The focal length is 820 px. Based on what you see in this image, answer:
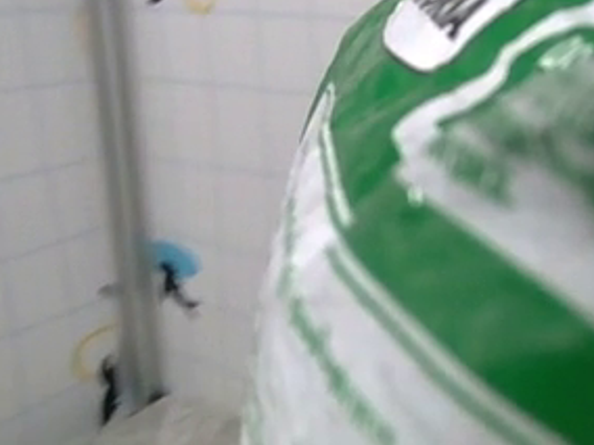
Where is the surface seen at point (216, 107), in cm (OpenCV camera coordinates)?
(-8.0, -11.9, 87.3)

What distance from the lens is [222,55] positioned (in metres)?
0.849

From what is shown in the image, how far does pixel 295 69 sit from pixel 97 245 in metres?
0.336

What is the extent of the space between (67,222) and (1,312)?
0.383 ft

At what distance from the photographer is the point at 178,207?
37.43 inches

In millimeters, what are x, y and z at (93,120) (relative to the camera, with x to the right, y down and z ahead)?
(-220, -112, 945)

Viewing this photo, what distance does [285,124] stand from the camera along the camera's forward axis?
0.821m

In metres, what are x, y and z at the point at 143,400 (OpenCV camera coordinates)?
(-0.184, 0.218, 1.037)

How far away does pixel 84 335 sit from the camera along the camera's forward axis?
0.986 meters

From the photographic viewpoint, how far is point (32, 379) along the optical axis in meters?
0.941

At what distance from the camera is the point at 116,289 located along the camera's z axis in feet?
3.301

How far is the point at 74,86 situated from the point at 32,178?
0.108 meters

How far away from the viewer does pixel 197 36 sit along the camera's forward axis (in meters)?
0.863

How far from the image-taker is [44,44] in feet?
2.896

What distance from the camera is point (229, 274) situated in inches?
36.54
